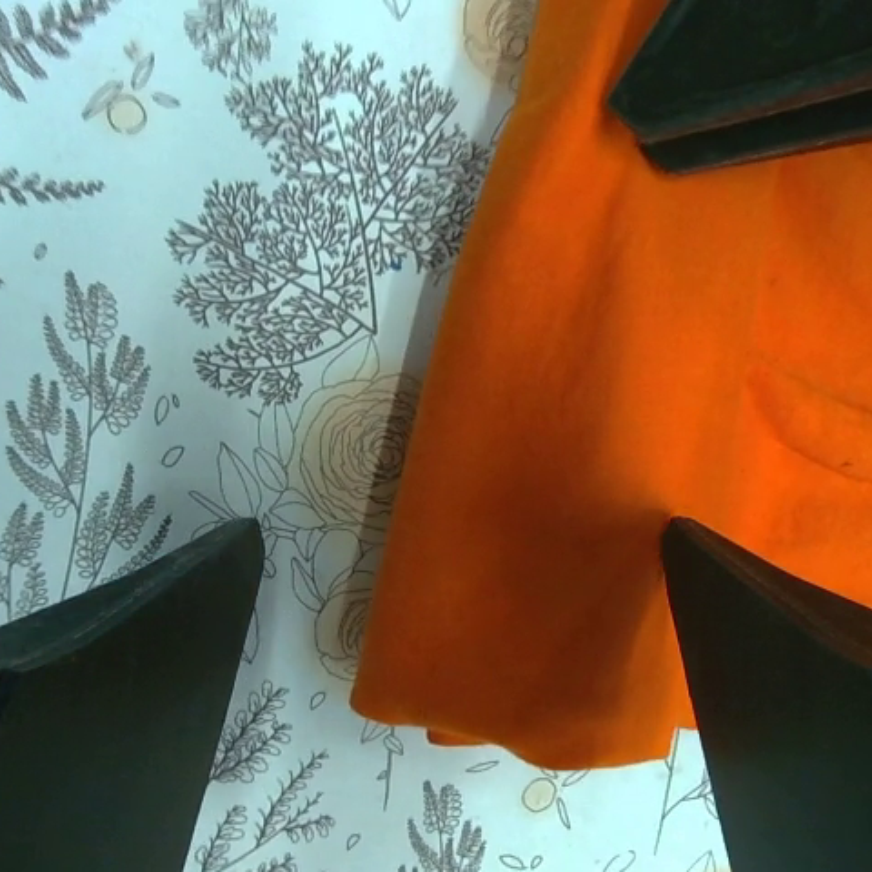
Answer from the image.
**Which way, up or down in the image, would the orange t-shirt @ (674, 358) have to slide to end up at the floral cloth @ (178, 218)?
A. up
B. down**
A

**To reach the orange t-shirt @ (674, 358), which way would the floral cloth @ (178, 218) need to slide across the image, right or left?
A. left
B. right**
B

